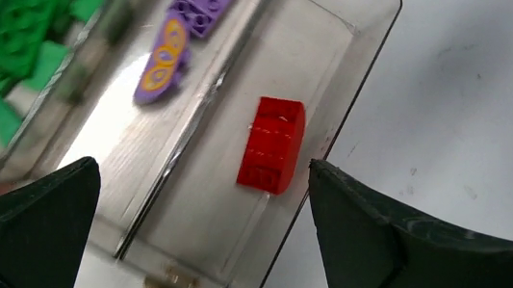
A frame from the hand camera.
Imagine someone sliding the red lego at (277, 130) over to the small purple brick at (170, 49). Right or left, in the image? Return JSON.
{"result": "left"}
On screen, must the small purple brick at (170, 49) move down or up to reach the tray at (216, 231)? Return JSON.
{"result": "down"}
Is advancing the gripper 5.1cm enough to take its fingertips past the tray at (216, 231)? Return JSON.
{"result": true}
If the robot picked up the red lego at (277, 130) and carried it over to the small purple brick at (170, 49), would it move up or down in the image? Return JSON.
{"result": "up"}
